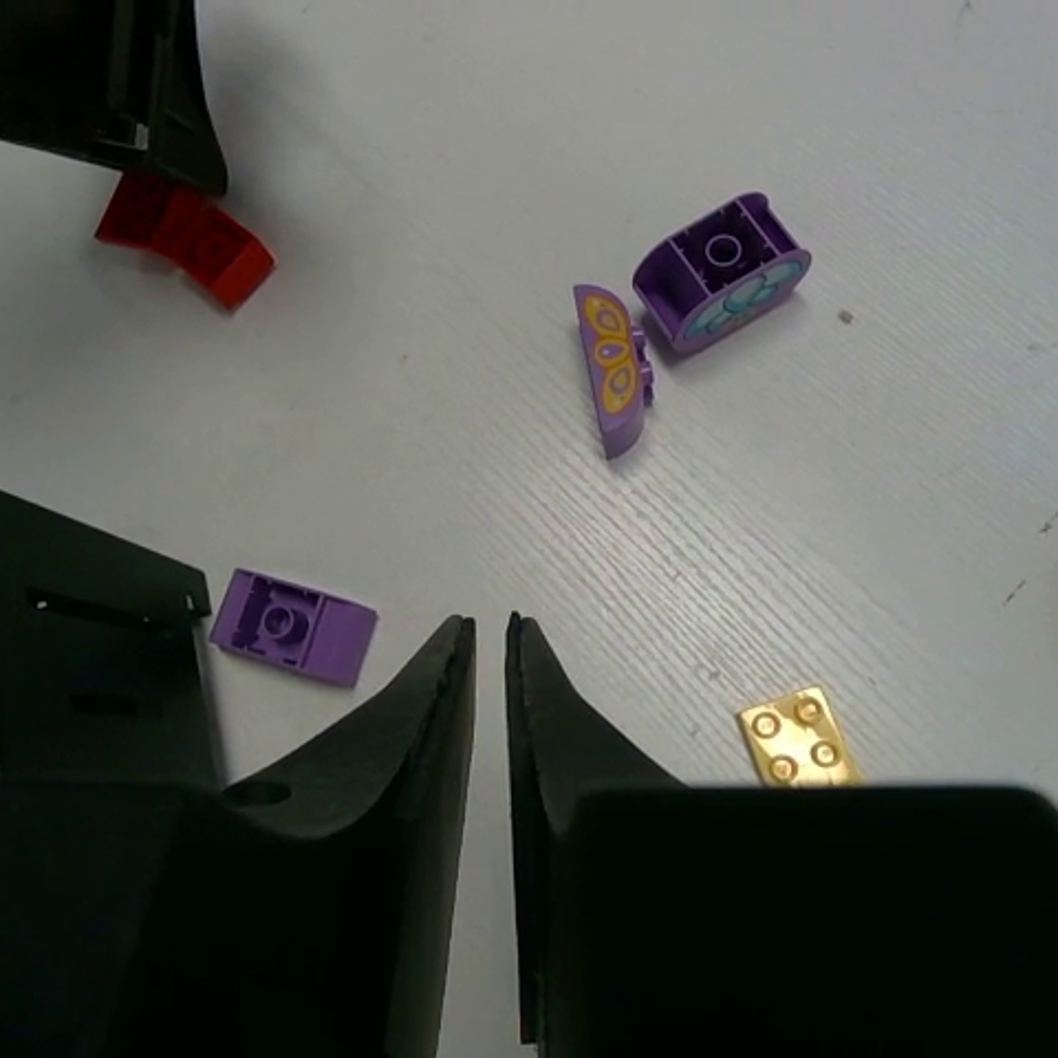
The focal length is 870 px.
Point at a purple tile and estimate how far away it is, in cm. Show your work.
Location: (611, 342)
Edges: (602, 289), (634, 442)
Apparent span = √((634 - 602)² + (442 - 289)²) = 156 px
True span ≈ 6.1 cm
Distance from the camera = focal length × true span / apparent span = 870 × 6.1 / 156 = 34.0 cm
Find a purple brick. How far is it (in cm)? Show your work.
Location: (274, 622)
Edges: (221, 604), (366, 650)
Apparent span = √((366 - 221)² + (650 - 604)²) = 152 px
True span ≈ 6.1 cm
Distance from the camera = focal length × true span / apparent span = 870 × 6.1 / 152 = 34.9 cm
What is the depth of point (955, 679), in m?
0.316
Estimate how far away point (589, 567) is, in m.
0.346
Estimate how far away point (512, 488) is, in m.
0.359
